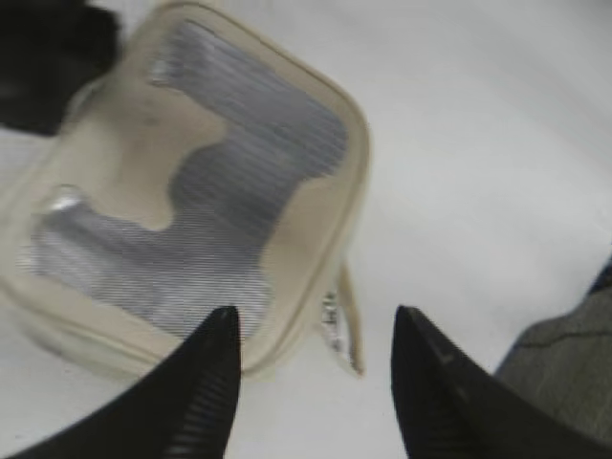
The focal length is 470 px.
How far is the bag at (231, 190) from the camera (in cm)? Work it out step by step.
Physical size ≈ 16.8 cm
Edge pixels: (10, 190), (361, 190)
Apparent size = 361 - 10 = 351 px
Depth = focal length * physical size / apparent size = 470 * 16.8 / 351 = 22.5 cm
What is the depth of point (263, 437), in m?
0.331
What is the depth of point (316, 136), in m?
0.252
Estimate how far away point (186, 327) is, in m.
0.209
